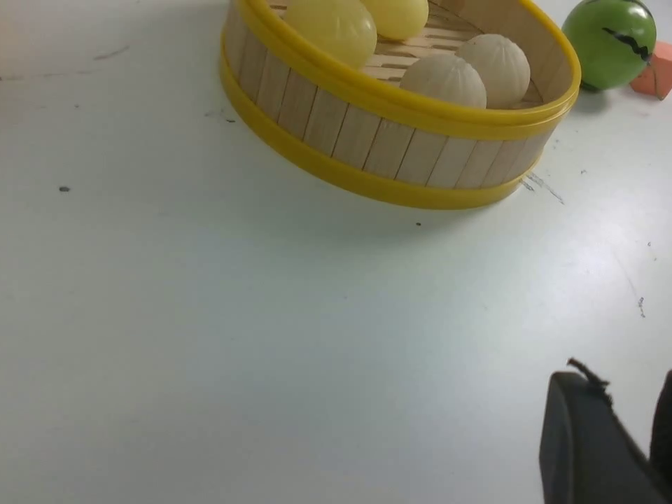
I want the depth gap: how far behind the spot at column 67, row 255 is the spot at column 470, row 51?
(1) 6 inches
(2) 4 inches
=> 2
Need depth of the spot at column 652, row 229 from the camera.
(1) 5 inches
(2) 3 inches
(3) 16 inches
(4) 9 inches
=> 3
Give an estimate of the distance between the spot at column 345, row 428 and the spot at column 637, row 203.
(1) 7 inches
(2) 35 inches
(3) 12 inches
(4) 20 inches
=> 3
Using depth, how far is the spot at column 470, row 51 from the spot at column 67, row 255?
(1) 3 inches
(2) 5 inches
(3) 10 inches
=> 3
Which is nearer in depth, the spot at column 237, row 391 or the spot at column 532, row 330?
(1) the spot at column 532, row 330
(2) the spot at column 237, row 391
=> 2
